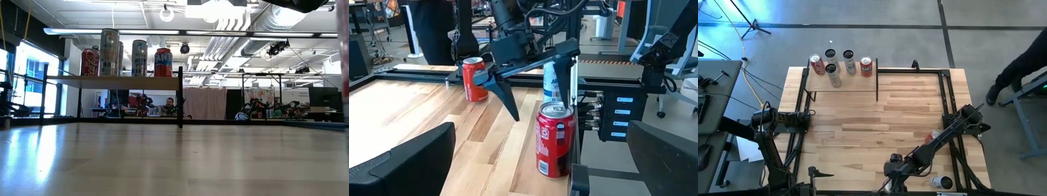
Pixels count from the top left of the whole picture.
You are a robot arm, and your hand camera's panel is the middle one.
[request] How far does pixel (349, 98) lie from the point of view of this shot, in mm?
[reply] 702 millimeters
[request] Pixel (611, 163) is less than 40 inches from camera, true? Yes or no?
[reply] No
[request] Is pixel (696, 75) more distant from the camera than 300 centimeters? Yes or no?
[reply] No
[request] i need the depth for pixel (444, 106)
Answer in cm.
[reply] 64.6 centimeters
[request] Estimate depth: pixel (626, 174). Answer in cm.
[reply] 152.4 centimeters
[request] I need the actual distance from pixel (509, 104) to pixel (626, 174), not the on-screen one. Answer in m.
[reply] 1.438 meters
